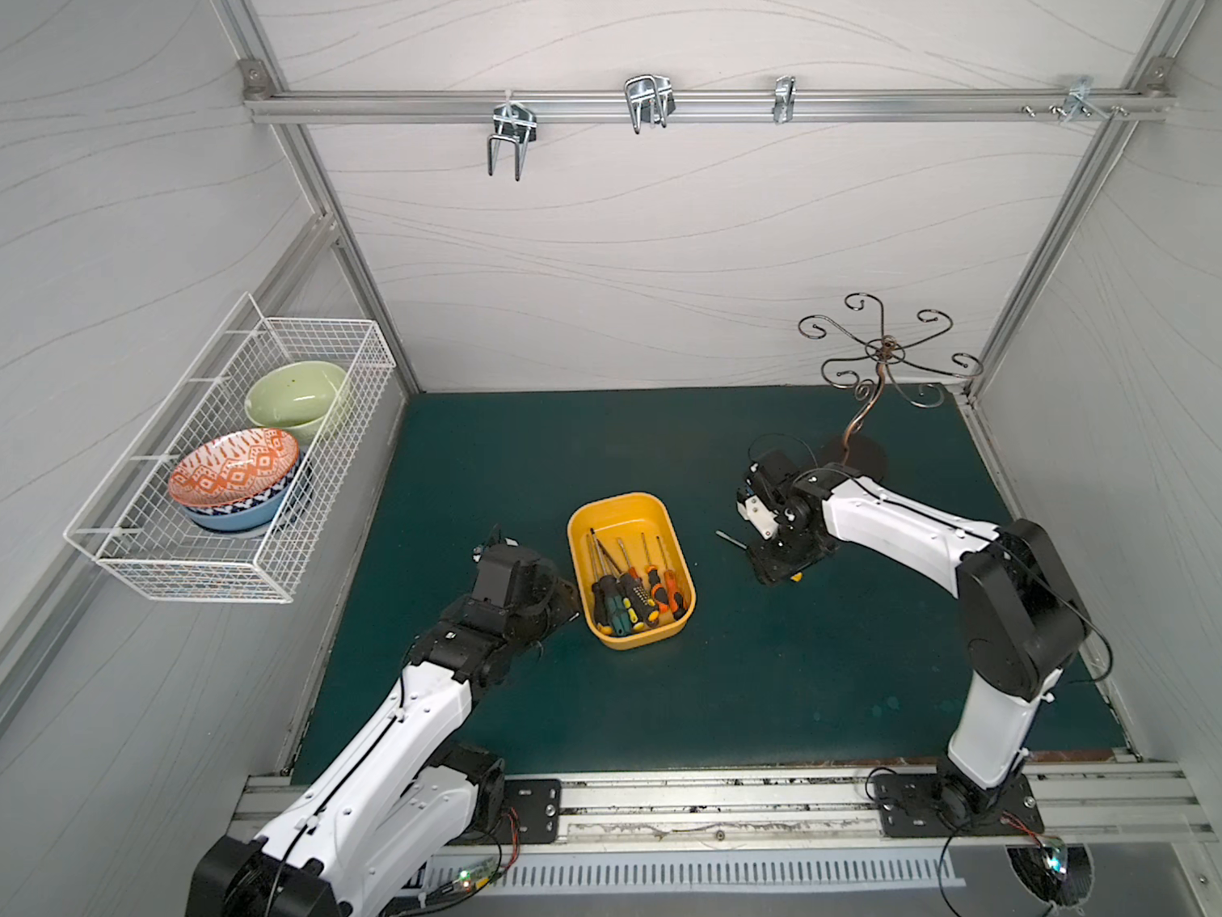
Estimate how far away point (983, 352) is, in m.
1.194
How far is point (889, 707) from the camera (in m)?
0.838
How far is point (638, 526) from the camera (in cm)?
101.3
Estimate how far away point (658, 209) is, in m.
0.967
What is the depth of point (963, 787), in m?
0.663
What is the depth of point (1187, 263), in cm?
77.0
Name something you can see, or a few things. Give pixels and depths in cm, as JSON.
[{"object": "black yellow handle screwdriver", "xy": [601, 585], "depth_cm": 92.0}, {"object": "black yellow dotted screwdriver", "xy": [640, 598], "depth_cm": 89.0}, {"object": "orange black grip screwdriver", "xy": [675, 602], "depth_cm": 90.6}, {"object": "green handle screwdriver", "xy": [610, 592], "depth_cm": 90.9}, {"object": "aluminium cross rail", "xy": [261, 103], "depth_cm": 77.8}, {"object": "white vent grille", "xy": [747, 870], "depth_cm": 71.5}]
